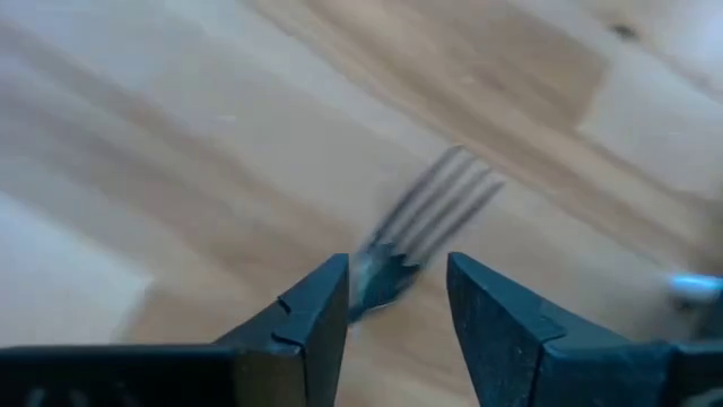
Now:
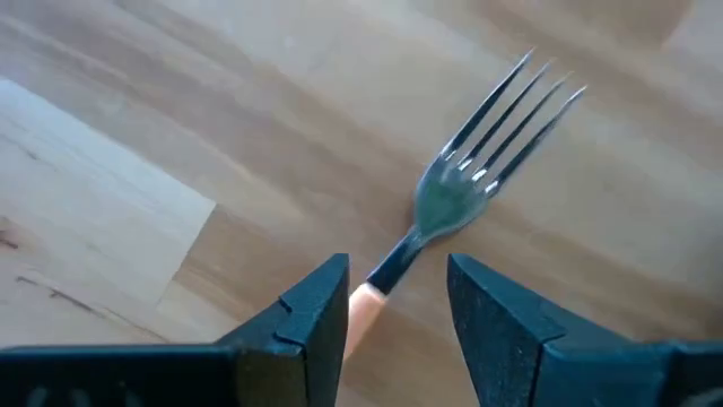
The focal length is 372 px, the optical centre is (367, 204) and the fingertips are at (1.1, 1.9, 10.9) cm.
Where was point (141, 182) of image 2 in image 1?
[68, 259]
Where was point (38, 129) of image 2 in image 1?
out of view
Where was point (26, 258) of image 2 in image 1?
out of view
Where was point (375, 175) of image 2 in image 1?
[311, 249]
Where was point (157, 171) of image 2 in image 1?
[86, 247]
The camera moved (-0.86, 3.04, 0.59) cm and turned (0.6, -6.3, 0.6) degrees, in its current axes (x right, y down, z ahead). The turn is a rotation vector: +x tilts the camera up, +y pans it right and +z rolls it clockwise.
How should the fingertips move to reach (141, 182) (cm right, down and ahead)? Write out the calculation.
Match in image 1: (68, 259)
Lens distortion: small
Corrected for the turn = (68, 259) rotated by (-0.6, 6.3, -0.6) degrees = (130, 261)
Parallax in y = 261 - 182 = 79 px
Pixels from centre = 261 - 204 = 57 px
Depth = (focal length × move down - pixels from centre × move ahead) / parallax = (372 × 3.04 - 57 × 0.59) / 79 = (1130.88 - 33.63) / 79 = 1097.25 / 79 = 13.9 cm
Right of the camera = (x - centre x) × depth / focal length = (141 - 367) × 13.9 / 372 = -8.4 cm
Down from the camera = (y - centre y) × depth / focal length = (182 - 204) × 13.9 / 372 = -0.8 cm
Offset = (right, down, depth) - fingertips = (-8.4, -0.8, 13.9) - (1.1, 1.9, 10.9) = (-9.5, -2.7, 3.0) cm
Is that point where the fingertips would close? no
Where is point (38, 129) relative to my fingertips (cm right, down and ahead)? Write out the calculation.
Match in image 1: out of view, so can't triangulate
Depth by eye ≈ 13.9 cm
Right of the camera ≈ -12.5 cm
Down from the camera ≈ -2.9 cm
Offset = (right, down, depth) - fingertips = (-12.5, -2.9, 13.9) - (1.1, 1.9, 10.9) = (-13.6, -4.8, 3.0) cm
Is that point where the fingertips would close? no
